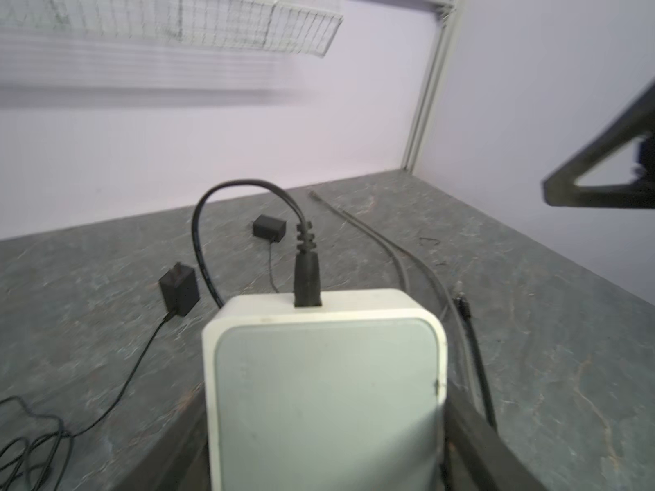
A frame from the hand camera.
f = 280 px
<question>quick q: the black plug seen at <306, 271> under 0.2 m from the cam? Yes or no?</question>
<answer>yes</answer>
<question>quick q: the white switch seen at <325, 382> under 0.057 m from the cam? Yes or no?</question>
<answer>no</answer>
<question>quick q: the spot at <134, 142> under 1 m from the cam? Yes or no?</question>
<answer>yes</answer>
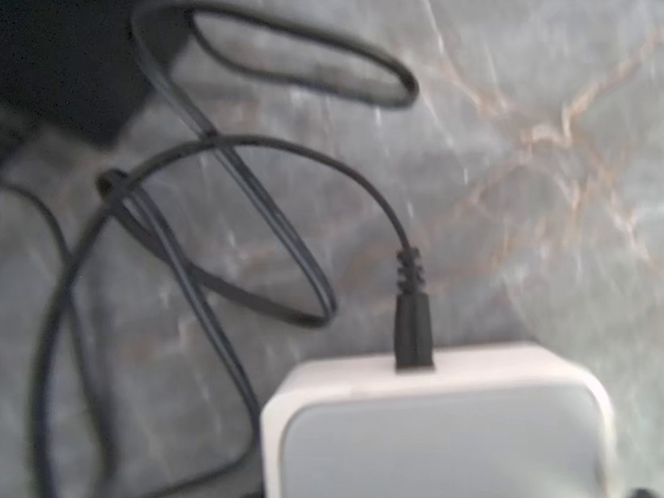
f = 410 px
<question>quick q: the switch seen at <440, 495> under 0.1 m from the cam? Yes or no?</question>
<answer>yes</answer>
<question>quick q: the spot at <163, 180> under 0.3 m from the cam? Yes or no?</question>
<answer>yes</answer>
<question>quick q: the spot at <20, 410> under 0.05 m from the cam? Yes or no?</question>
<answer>no</answer>
